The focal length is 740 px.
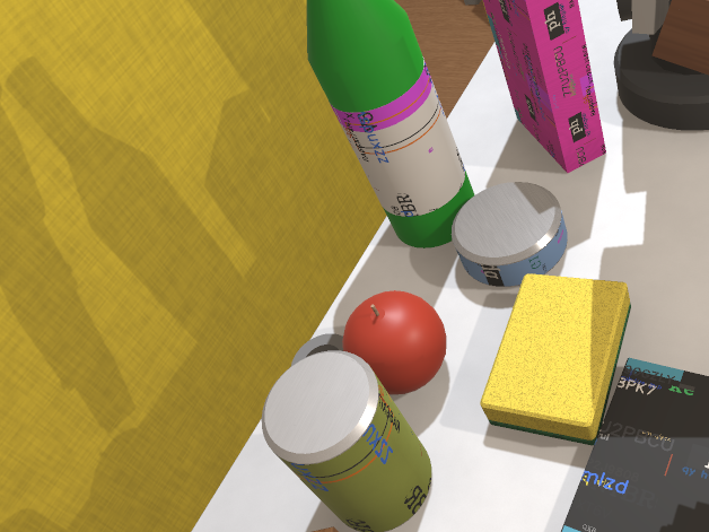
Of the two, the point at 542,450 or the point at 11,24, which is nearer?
the point at 542,450

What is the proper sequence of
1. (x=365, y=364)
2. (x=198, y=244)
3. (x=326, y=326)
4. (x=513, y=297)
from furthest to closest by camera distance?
(x=198, y=244) → (x=326, y=326) → (x=513, y=297) → (x=365, y=364)

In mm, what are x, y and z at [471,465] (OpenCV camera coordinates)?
(77, 131, 488)

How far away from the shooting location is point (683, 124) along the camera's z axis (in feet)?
1.950

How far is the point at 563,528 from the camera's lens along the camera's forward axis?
0.429 meters

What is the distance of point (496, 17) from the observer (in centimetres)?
59.2

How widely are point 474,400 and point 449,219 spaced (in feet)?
0.522

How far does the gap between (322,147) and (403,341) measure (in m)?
0.696

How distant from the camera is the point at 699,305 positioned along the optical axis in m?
0.499

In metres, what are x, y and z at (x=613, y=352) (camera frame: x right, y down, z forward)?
(0.168, 0.056, 0.482)

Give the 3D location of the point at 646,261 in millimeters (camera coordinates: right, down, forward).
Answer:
(211, -3, 537)

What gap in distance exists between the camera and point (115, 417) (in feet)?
3.004

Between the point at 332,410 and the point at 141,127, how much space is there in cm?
56.9

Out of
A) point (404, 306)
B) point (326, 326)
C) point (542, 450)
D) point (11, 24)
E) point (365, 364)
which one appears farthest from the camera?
point (11, 24)

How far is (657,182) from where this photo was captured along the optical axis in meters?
0.580

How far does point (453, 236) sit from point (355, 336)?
0.409 feet

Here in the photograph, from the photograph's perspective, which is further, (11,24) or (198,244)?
(198,244)

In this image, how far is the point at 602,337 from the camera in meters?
0.481

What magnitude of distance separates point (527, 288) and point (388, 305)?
0.331 feet

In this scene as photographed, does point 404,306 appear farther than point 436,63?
No

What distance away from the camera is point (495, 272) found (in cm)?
55.5

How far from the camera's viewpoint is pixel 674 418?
1.460 feet

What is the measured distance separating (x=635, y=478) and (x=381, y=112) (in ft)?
0.944
